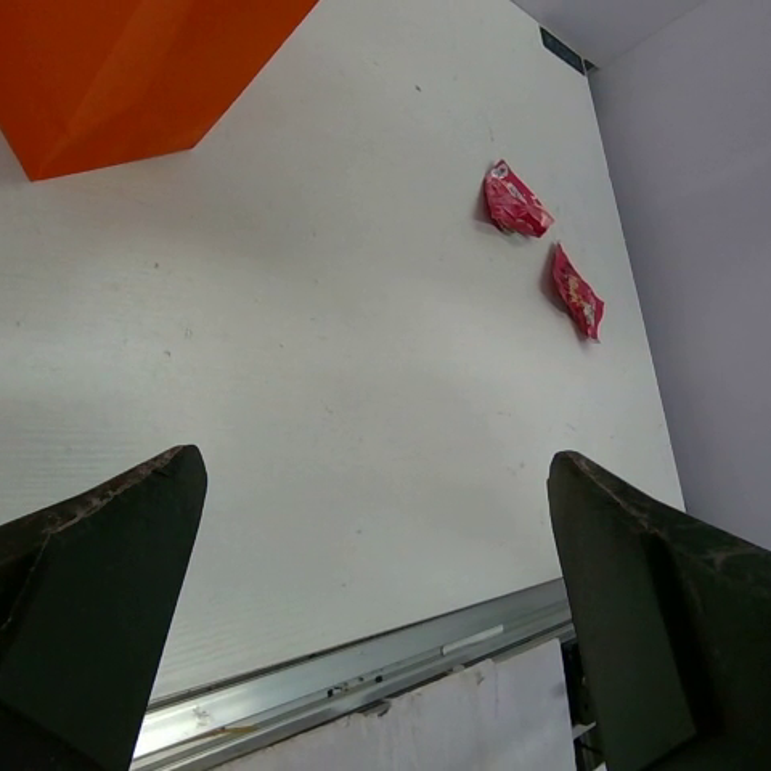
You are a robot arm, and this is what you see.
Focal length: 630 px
With a tolerance of 0.05 meters, is the gripper pointed at the paper bag at column 103, row 73? Yes or no?
Answer:
no
What advance is still needed to bring the fingertips level with the paper bag at column 103, row 73? Roughly is fine. Tell me briefly.
Answer:
Roughly 0.20 meters.
